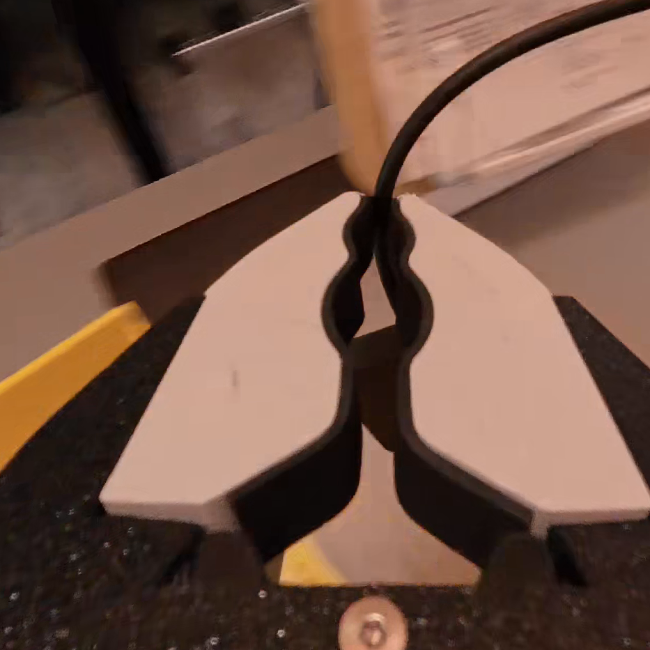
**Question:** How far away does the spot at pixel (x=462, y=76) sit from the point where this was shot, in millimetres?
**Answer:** about 116 mm

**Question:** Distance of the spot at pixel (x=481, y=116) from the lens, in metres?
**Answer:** about 0.368 m

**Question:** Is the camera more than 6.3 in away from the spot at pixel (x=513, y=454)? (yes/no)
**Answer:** no

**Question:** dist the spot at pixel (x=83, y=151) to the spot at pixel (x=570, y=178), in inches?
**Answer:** about 54.8 in

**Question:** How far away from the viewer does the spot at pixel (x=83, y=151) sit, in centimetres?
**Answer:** about 153.4 cm

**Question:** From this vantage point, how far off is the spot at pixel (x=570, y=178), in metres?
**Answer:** about 0.507 m

